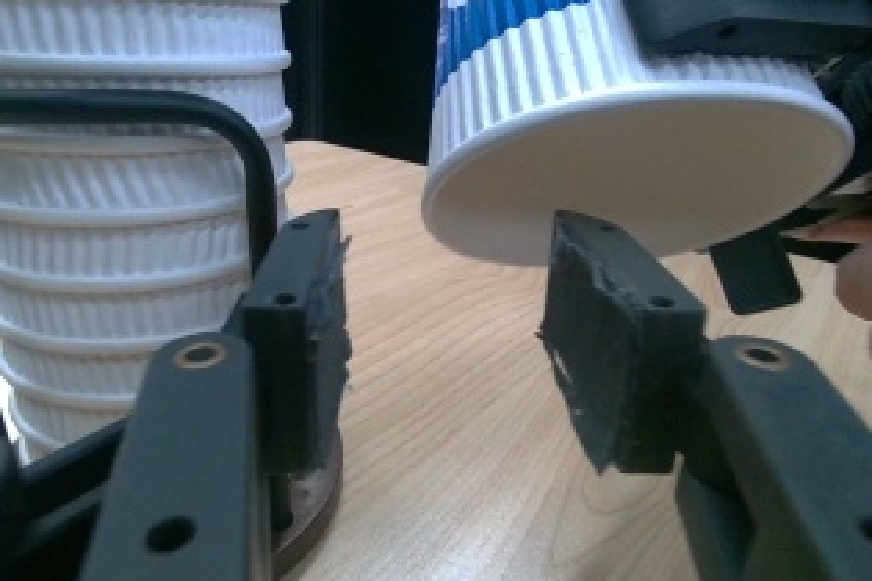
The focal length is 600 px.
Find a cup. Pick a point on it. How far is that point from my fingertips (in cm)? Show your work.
Where the fingertips would meet: pixel (463, 279), depth ≈ 11.2 cm
Cup: pixel (679, 148), depth ≈ 10.0 cm
Ahead = object depth - fingertip depth = 10.0 - 11.2 = -1.2 cm
Right of the fingertips ≈ 3.5 cm
Down from the fingertips ≈ -2.2 cm
Straight-line distance = √(ahead² + right² + down²) = √((-1.2)² + 3.5² + (-2.2)²) = 4.3 cm
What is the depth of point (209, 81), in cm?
12.5
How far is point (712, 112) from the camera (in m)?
0.091
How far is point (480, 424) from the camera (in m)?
0.232
